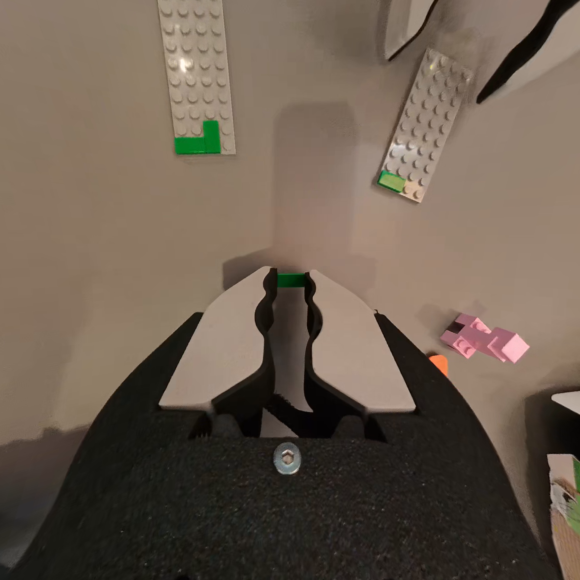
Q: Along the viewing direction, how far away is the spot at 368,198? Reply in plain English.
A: Maybe 15.3 cm.
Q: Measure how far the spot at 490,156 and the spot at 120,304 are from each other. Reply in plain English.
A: It comes to 25.0 cm.
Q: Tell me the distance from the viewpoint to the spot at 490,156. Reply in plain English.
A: Looks like 15.7 cm.
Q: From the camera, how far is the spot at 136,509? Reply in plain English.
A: Roughly 4.3 cm from the viewpoint.
